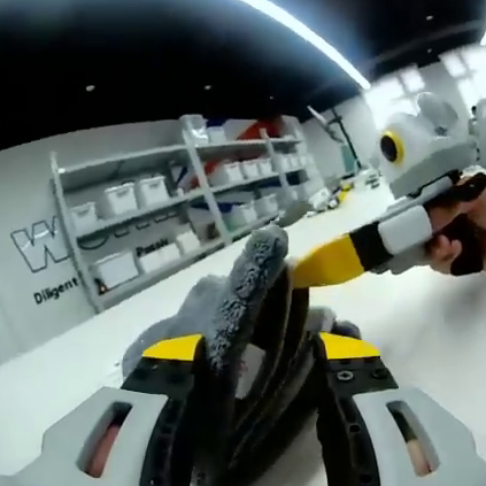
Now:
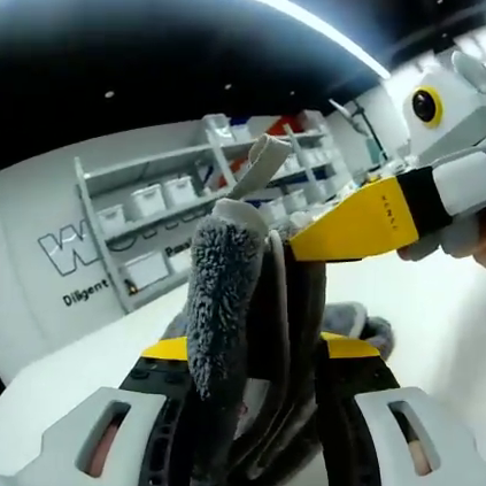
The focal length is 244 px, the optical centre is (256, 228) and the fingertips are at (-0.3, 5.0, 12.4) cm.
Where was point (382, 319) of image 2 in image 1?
[350, 324]
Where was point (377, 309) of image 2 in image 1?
[342, 313]
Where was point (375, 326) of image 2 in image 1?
[345, 330]
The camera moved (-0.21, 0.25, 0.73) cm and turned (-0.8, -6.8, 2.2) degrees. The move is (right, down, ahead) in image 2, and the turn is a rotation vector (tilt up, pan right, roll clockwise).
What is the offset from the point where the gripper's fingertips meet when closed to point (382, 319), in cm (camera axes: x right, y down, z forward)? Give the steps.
In image 1: (350, 324)
Lens distortion: too large to triangulate
Depth ~ 17.0 cm
Right of the camera ~ 10.3 cm
Down from the camera ~ 7.5 cm
Offset = (right, down, depth) - fingertips = (10.3, 7.5, 17.0) - (-0.3, 5.0, 12.4) = (10.6, 2.5, 4.6) cm
If I closed now, would that point be between the fingertips? no
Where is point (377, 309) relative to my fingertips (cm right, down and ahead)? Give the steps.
In image 1: (342, 313)
Lens distortion: too large to triangulate
Depth ~ 21.7 cm
Right of the camera ~ 12.3 cm
Down from the camera ~ 8.3 cm
Offset = (right, down, depth) - fingertips = (12.3, 8.3, 21.7) - (-0.3, 5.0, 12.4) = (12.6, 3.3, 9.3) cm
If I closed now, would that point be between the fingertips? no
